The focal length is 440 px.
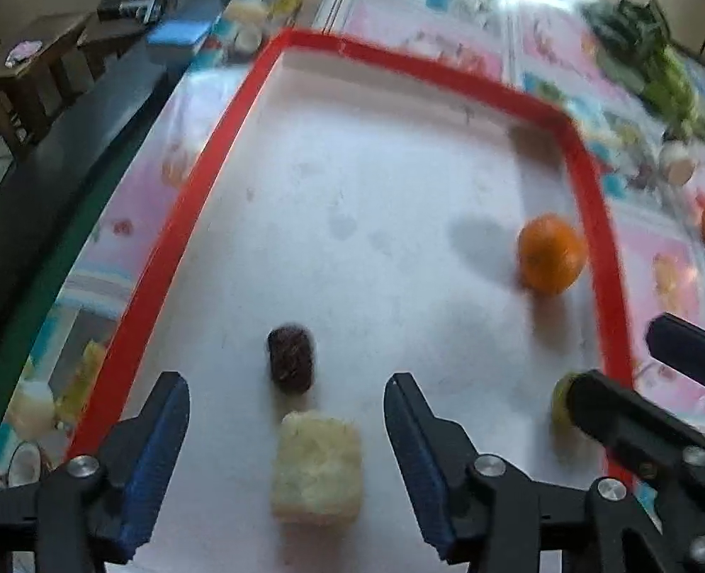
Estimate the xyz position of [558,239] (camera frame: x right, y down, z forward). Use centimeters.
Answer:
(9.1, -1.9, 17.6)

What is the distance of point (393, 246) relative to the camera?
7.66 inches

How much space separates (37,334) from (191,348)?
80 mm

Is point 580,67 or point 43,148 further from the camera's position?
point 580,67

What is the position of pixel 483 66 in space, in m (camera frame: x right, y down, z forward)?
(0.103, -0.160, 0.286)

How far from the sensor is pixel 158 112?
0.794 ft

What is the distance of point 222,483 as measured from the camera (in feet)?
0.446

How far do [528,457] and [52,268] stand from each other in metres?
0.233

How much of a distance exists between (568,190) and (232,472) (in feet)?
0.750

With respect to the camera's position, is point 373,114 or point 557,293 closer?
point 557,293

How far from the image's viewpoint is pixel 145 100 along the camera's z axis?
241 millimetres

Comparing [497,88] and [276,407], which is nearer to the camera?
[276,407]

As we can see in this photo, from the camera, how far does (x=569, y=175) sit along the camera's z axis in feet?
0.772

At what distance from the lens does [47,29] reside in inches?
32.15

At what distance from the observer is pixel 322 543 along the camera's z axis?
131 mm

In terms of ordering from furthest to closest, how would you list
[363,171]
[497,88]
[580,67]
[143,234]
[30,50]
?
[30,50] > [580,67] > [497,88] > [363,171] > [143,234]

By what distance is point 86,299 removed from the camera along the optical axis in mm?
164

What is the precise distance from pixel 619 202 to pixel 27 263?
34.7 cm

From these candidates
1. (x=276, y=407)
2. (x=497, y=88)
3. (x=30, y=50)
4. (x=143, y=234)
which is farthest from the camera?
(x=30, y=50)

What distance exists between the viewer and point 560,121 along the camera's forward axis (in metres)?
0.241

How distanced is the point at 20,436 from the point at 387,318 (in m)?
0.160

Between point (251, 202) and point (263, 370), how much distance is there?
0.079 meters

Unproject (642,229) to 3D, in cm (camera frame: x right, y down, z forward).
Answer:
(19.0, -3.4, 23.6)
